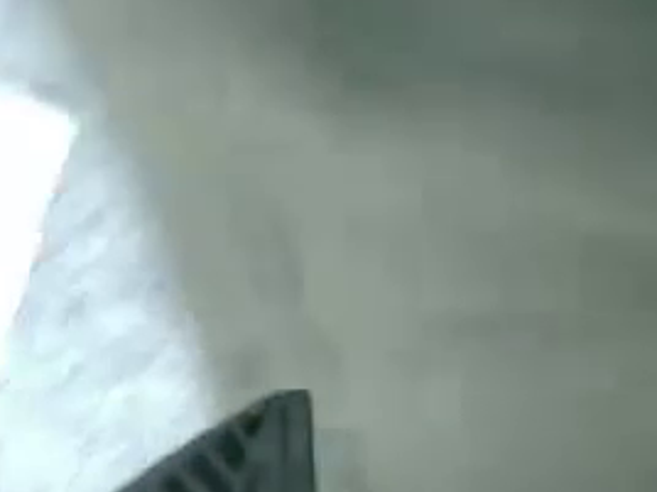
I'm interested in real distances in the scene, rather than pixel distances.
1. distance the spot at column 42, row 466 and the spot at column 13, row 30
approximately 8.2 centimetres
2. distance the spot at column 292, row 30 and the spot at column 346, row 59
approximately 0.9 centimetres
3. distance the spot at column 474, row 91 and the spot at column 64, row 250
approximately 6.9 centimetres
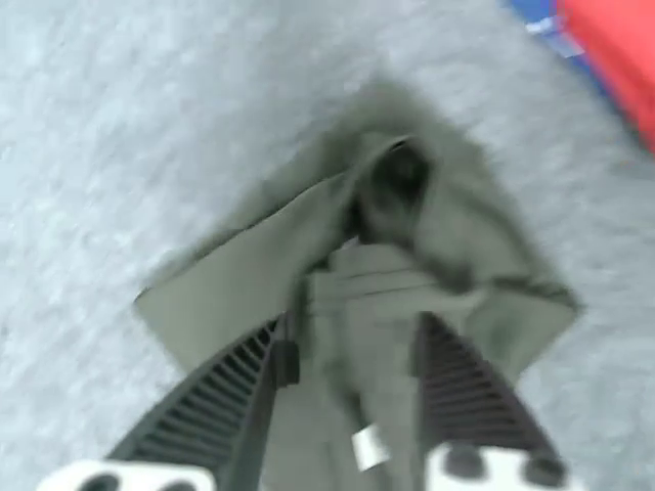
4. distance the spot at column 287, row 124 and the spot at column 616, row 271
approximately 16.9 centimetres
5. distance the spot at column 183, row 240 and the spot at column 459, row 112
approximately 13.8 centimetres
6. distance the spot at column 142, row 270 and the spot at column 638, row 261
approximately 23.3 centimetres
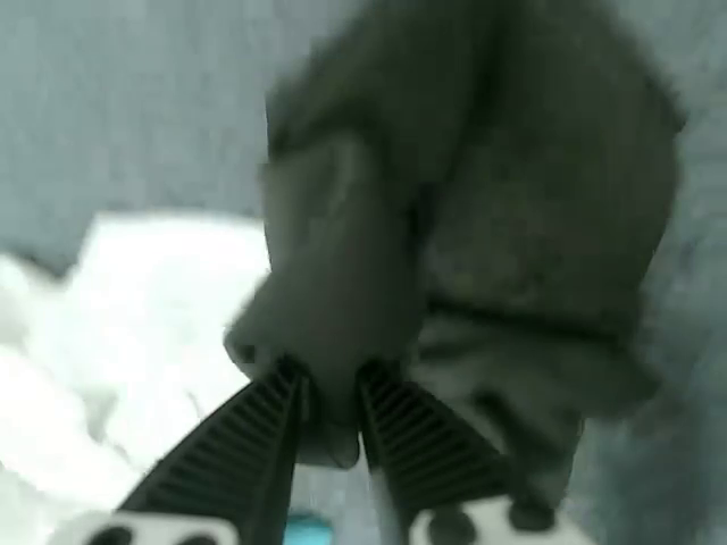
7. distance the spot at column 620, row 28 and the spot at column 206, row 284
approximately 19.1 centimetres
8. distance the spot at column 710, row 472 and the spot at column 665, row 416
approximately 4.3 centimetres
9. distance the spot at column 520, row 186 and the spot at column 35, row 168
approximately 20.2 centimetres
